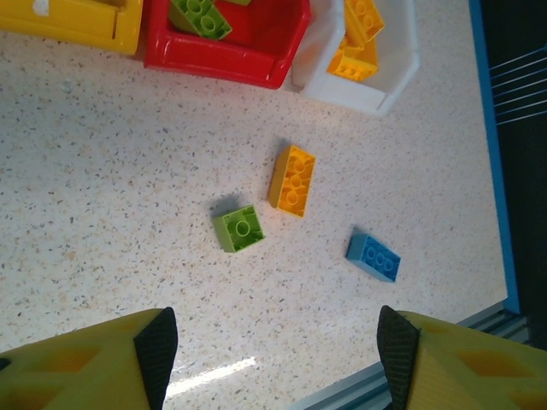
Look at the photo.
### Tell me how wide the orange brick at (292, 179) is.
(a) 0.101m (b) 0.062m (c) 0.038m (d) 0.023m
c

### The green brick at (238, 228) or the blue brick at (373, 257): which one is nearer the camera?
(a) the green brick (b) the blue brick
a

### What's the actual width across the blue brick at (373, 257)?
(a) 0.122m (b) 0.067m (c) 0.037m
c

